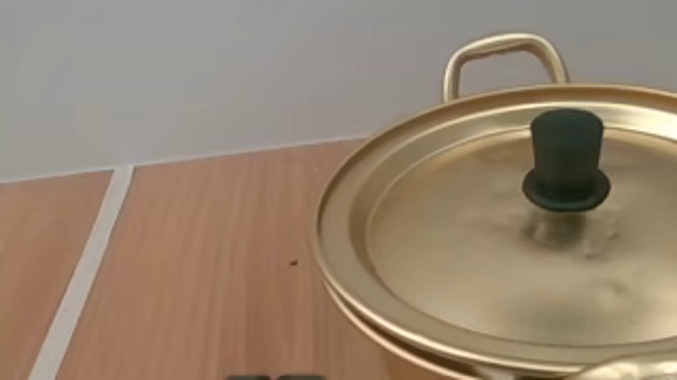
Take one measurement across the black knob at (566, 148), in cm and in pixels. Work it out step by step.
Actual size: about 3.3 cm
Endpoints: (566, 109), (566, 213)
Size in the image = 213 - 109 = 104 px
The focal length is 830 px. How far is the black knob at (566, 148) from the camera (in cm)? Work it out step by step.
Distance = focal length * actual size / size in the image = 830 * 3.3 / 104 = 26.3 cm
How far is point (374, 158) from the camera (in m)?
0.32
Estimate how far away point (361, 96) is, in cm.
47.6
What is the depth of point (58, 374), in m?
0.34
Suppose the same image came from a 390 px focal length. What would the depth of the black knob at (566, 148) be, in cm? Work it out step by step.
Distance = focal length * actual size / size in the image = 390 * 3.3 / 104 = 12.4 cm
